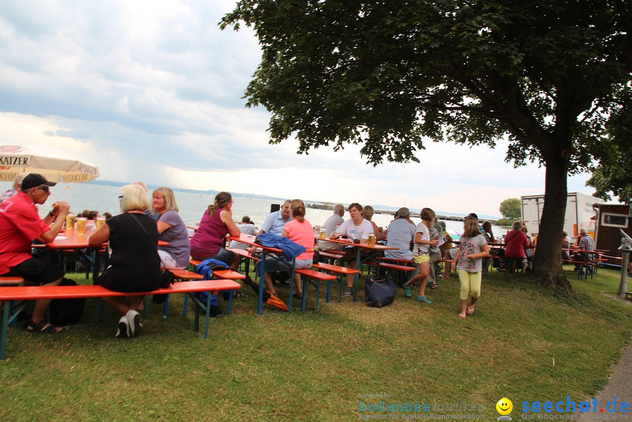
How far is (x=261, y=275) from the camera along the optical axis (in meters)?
5.55

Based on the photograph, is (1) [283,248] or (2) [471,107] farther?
(2) [471,107]

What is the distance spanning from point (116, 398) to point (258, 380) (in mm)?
1072

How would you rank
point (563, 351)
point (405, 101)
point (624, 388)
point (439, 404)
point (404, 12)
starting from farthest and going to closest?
point (405, 101) > point (404, 12) > point (563, 351) > point (624, 388) > point (439, 404)

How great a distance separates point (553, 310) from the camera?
25.4 feet

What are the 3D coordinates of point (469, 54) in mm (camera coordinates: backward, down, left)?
(-6949, -2529, -2482)

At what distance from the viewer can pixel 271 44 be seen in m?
9.57

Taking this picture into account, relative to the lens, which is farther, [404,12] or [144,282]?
[404,12]

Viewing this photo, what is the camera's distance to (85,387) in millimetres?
3051

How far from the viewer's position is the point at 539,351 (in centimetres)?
532

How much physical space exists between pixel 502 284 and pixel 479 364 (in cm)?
519

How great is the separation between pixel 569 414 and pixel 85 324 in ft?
14.9

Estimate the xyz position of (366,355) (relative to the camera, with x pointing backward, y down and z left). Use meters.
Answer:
(-4.43, 1.49, -0.52)

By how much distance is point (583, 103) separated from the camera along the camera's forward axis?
9.22 meters

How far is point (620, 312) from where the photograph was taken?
8.46 meters

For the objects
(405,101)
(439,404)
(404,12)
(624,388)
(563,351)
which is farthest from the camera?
(405,101)

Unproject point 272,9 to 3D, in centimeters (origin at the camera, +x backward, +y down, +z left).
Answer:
(-841, -394, 84)

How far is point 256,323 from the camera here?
506 cm

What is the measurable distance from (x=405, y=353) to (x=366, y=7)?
6.23 metres

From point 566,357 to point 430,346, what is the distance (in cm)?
173

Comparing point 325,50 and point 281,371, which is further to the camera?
point 325,50

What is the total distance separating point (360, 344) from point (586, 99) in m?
7.84

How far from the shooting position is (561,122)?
31.3 ft
